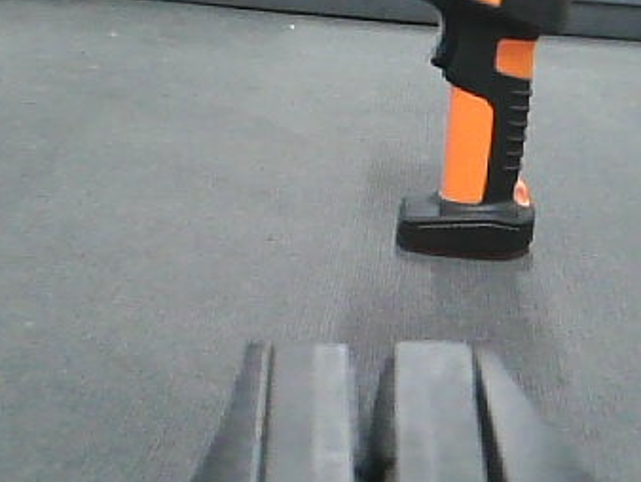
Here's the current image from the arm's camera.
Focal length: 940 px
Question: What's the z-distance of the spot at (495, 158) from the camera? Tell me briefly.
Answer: Measured from the camera, the spot at (495, 158) is 51.1 cm away.

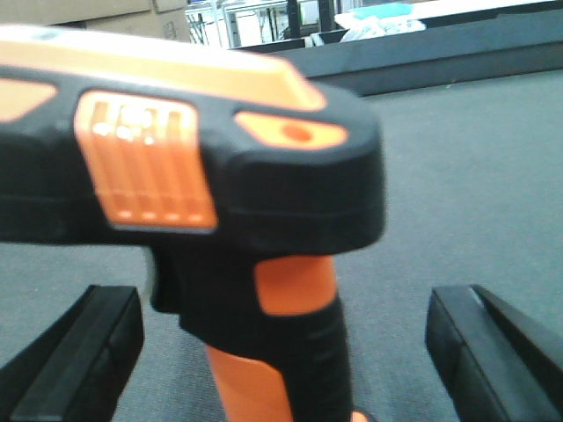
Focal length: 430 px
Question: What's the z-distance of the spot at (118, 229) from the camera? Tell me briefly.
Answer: Measured from the camera, the spot at (118, 229) is 8.9 cm away.

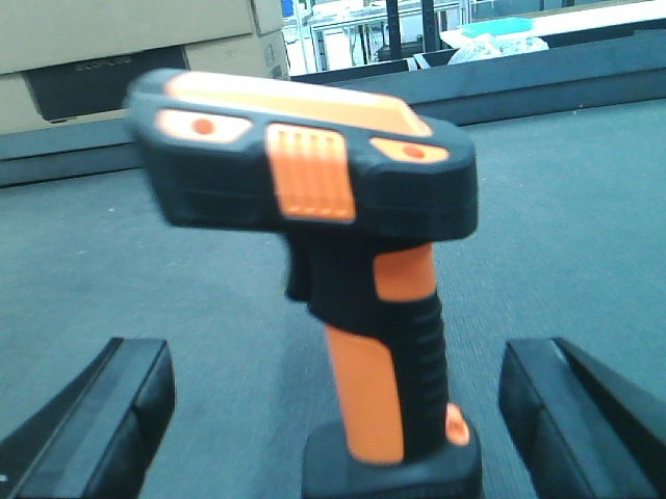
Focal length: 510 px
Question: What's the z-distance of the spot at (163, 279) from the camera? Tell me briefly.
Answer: Measured from the camera, the spot at (163, 279) is 45.2 cm away.

